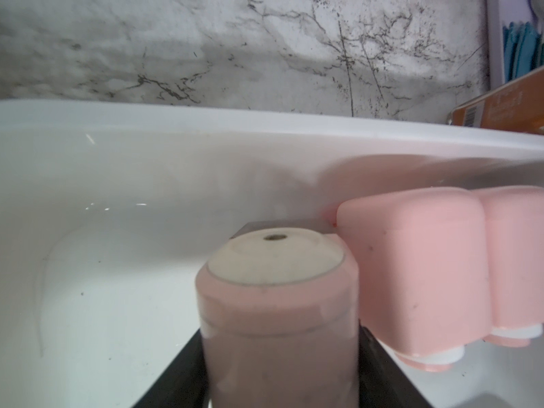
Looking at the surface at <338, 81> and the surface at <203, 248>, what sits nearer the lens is the surface at <203, 248>.
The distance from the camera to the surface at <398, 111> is 17.6 centimetres.
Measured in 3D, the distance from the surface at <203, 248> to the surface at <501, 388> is 28.0 centimetres.
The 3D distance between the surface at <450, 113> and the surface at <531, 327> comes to 15.5 centimetres.
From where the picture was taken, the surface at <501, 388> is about 19.1 centimetres away.
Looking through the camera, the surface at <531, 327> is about 10.1 centimetres away.
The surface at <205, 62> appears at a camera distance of 14.1 centimetres.
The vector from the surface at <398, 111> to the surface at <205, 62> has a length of 14.5 centimetres.
